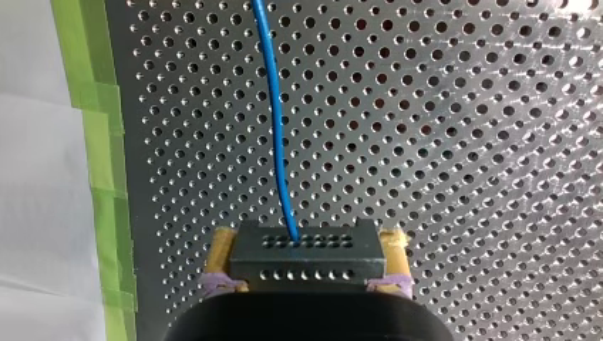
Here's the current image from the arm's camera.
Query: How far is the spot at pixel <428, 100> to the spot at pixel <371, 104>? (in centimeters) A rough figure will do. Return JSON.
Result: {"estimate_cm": 5}
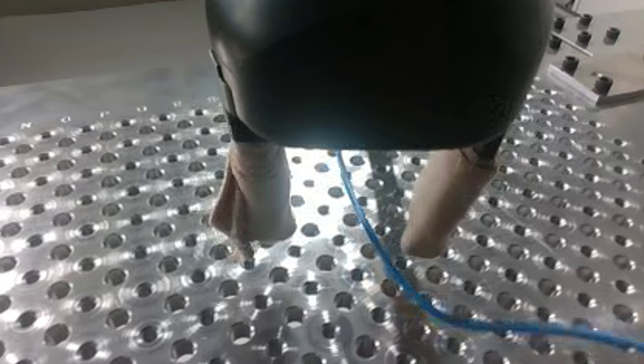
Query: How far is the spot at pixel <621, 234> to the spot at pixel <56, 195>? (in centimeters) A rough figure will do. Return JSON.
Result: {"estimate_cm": 26}
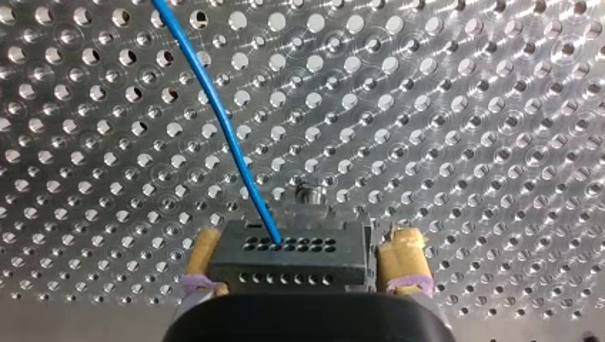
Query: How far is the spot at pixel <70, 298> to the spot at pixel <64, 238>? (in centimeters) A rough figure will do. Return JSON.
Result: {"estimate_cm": 5}
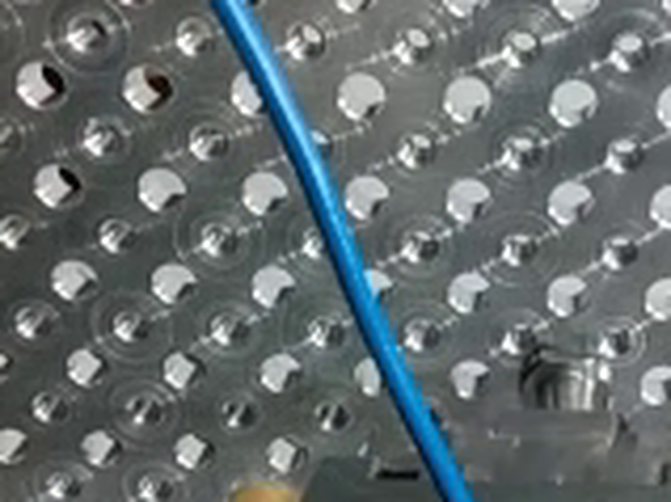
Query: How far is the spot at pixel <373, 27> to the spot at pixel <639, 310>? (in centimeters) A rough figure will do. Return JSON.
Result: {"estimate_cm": 8}
